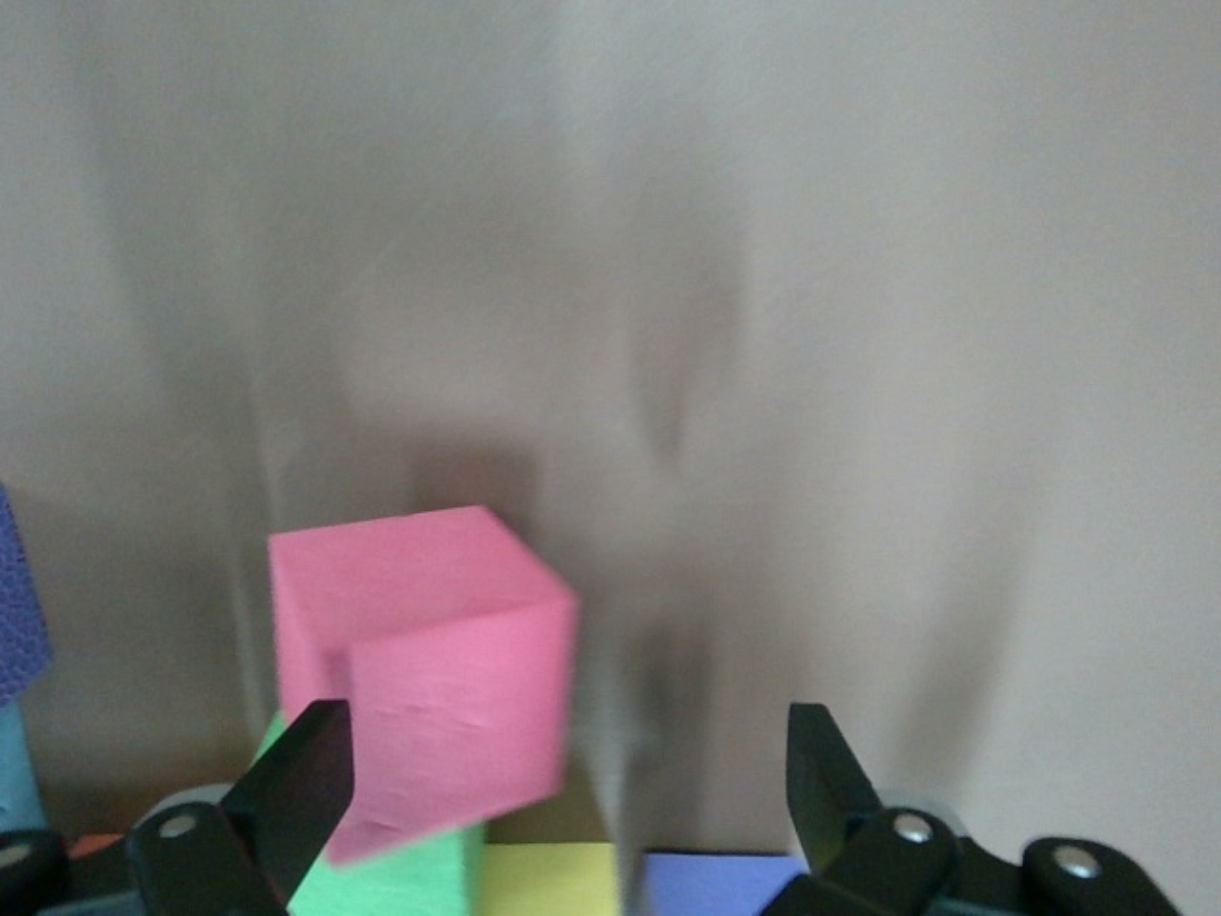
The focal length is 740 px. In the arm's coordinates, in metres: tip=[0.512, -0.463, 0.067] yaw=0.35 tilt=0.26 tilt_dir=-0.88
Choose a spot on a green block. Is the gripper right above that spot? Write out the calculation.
Green block: at (430, 876)
Going straight down, the gripper lands at: (567, 697)
Offset right in the image ≈ -0.039 m
Offset up in the image ≈ -0.053 m
Image right, in the arm's axes = (cos(yaw), sin(yaw)) = (cos(0.35), sin(0.35)) = (0.939, 0.343)
Image up, in the arm's axes = (-sin(yaw), cos(yaw)) = (-0.343, 0.939)
Move = offset right × image right + offset up × image up = -0.039 × (0.939, 0.343) + (-0.053) × (-0.343, 0.939) = (-0.018, -0.063) m
Goal = tip + move = (0.512, -0.463) + (-0.018, -0.063) = (0.494, -0.526) m
Distance to move = √((-0.018)² + (-0.063)²) = 0.066 m
Lined up (within 0.02 m)? 0.066 ≥ 0.02, so no
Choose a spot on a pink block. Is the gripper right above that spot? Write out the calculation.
Pink block: at (426, 619)
Going straight down, the gripper lands at: (567, 697)
Offset right in the image ≈ -0.030 m
Offset up in the image ≈ 0.029 m
Image right, in the arm's axes = (cos(yaw), sin(yaw)) = (cos(0.35), sin(0.35)) = (0.939, 0.343)
Image up, in the arm's axes = (-sin(yaw), cos(yaw)) = (-0.343, 0.939)
Move = offset right × image right + offset up × image up = -0.030 × (0.939, 0.343) + 0.029 × (-0.343, 0.939) = (-0.038, 0.017) m
Goal = tip + move = (0.512, -0.463) + (-0.038, 0.017) = (0.474, -0.446) m
Distance to move = √((-0.038)² + 0.017²) = 0.042 m
Lined up (within 0.02 m)? 0.042 ≥ 0.02, so no
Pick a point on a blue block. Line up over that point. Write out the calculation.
Blue block: at (683, 882)
Going straight down, the gripper lands at: (567, 697)
Offset right in the image ≈ 0.040 m
Offset up in the image ≈ -0.127 m
Image right, in the arm's axes = (cos(yaw), sin(yaw)) = (cos(0.35), sin(0.35)) = (0.939, 0.343)
Image up, in the arm's axes = (-sin(yaw), cos(yaw)) = (-0.343, 0.939)
Move = offset right × image right + offset up × image up = 0.040 × (0.939, 0.343) + (-0.127) × (-0.343, 0.939) = (0.081, -0.106) m
Goal = tip + move = (0.512, -0.463) + (0.081, -0.106) = (0.593, -0.569) m
Distance to move = √(0.081² + (-0.106)²) = 0.133 m
Lined up before the move (within 0.02 m)? 0.133 ≥ 0.02, so no
